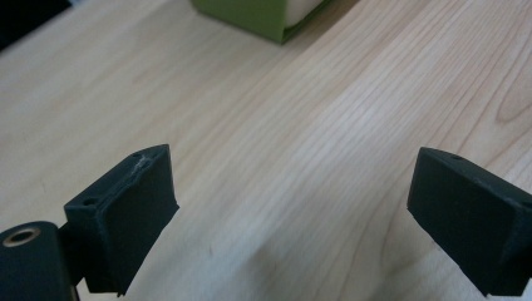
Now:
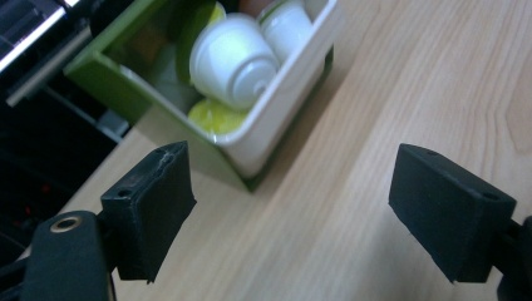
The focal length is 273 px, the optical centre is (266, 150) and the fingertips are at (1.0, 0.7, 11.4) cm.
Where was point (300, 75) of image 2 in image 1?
out of view
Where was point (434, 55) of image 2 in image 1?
out of view
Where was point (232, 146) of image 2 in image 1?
out of view
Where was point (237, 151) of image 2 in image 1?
out of view
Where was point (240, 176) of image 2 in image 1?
[285, 22]
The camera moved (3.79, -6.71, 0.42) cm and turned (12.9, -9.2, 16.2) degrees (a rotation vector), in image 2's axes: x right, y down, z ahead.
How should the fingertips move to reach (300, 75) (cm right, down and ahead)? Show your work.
Match in image 1: out of view, so can't triangulate
Depth ≈ 16.5 cm
Right of the camera = (x − centre x) × depth ÷ focal length = (300 − 266) × 16.5 ÷ 273 = 2.1 cm
Down from the camera = (y − centre y) × depth ÷ focal length = (75 − 150) × 16.5 ÷ 273 = -4.5 cm
Offset = (right, down, depth) − fingertips = (2.1, -4.5, 16.5) − (1.0, 0.7, 11.4) = (1.1, -5.2, 5.1) cm
Between the fingers? no
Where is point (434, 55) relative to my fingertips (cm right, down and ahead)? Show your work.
Match in image 1: out of view, so can't triangulate
Depth ≈ 18.5 cm
Right of the camera = (x − centre x) × depth ÷ focal length = (434 − 266) × 18.5 ÷ 273 = 11.4 cm
Down from the camera = (y − centre y) × depth ÷ focal length = (55 − 150) × 18.5 ÷ 273 = -6.4 cm
Offset = (right, down, depth) − fingertips = (11.4, -6.4, 18.5) − (1.0, 0.7, 11.4) = (10.4, -7.1, 7.1) cm
Between the fingers? no
